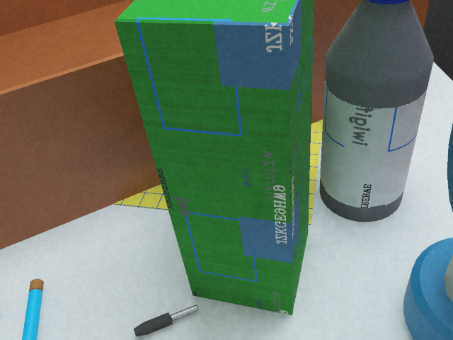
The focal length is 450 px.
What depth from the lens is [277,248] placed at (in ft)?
0.778

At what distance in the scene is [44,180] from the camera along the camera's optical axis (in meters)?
0.327

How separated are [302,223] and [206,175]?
0.090 meters

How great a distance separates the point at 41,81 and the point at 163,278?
0.150 metres

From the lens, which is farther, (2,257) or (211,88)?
(2,257)

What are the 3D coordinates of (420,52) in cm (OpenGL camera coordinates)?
(10.6, 6.4, -24.9)

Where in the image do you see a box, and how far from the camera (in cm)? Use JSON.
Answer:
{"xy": [229, 137], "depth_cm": 19.3}

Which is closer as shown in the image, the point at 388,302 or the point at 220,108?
the point at 220,108

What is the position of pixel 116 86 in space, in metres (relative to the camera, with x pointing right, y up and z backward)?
(-0.075, 0.057, -0.308)

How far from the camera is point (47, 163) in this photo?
0.319m

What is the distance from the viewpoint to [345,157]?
11.59 inches

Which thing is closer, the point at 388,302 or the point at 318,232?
the point at 388,302

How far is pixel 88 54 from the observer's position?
55.7cm

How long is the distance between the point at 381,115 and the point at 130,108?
0.555 feet

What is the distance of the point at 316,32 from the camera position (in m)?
0.356

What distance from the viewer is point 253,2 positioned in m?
0.167

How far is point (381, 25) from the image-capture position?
0.242 m

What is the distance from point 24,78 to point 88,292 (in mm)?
324
